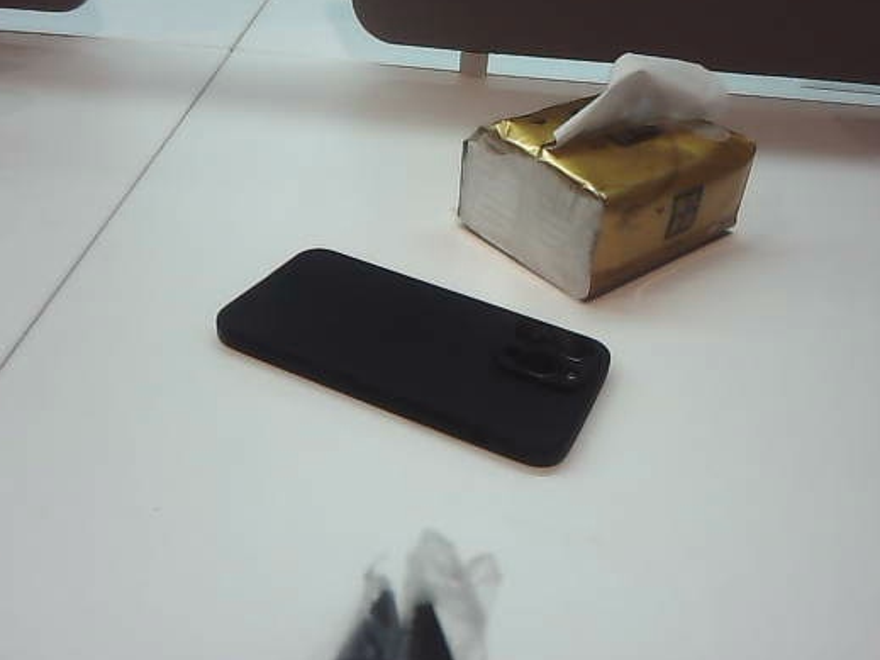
The axial distance from the jaws to the phone located at column 507, row 382 is 0.20 m.
For alignment with the phone located at column 507, row 382, the direction of travel is right.
